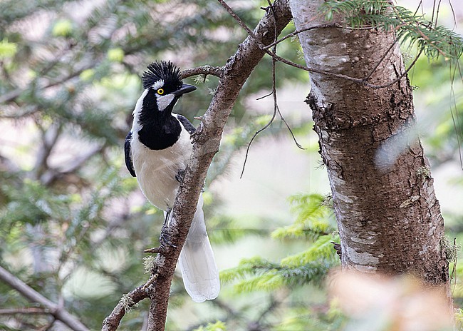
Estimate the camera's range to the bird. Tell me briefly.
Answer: Around 113.1 centimeters.
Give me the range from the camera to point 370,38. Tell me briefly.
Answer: Its depth is about 79.5 centimeters.
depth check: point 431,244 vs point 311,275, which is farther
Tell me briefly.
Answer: Point 311,275 is the farther one.
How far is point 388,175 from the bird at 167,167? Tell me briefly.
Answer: Around 39.3 centimeters.
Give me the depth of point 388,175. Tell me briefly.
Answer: About 82.6 centimeters from the camera.
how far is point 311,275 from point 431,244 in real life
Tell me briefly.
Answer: ~22.8 centimeters
